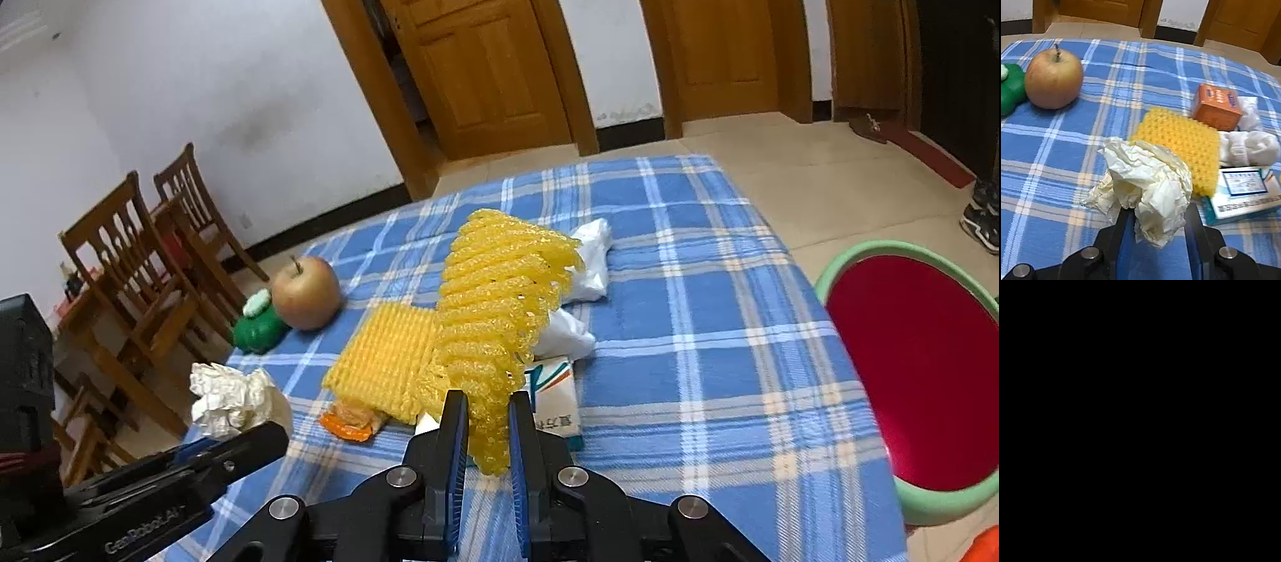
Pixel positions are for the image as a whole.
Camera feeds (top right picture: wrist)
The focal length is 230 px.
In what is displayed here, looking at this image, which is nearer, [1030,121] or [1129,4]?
[1030,121]

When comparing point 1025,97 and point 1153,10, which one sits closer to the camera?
point 1025,97

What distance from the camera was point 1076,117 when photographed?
25.3 centimetres

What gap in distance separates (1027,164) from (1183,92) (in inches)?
8.92

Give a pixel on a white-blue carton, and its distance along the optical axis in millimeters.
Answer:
(1244, 194), 196 millimeters

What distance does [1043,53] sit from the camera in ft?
0.744

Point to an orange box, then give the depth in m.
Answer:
(1216, 107), 0.241 m

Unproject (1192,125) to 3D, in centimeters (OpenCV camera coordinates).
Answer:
(5.0, -1.5, 22.1)

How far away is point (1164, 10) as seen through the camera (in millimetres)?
1604

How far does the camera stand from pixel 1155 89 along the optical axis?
313 millimetres

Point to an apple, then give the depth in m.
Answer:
(1054,79), 0.220 m

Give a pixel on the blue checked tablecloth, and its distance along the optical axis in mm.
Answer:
(1013, 202), 173 mm

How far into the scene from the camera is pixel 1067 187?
0.194 metres

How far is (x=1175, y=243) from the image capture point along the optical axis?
6.87 inches

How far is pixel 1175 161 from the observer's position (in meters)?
0.118

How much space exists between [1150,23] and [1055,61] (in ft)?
5.549

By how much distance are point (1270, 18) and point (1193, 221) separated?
2517 mm

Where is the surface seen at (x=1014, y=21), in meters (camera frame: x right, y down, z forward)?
(-1.018, -0.932, 1.464)

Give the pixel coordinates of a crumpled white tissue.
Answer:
(1148, 182)

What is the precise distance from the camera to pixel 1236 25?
193.0 cm

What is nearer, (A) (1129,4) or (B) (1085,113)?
(B) (1085,113)

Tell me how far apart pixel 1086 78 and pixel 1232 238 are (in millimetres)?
264
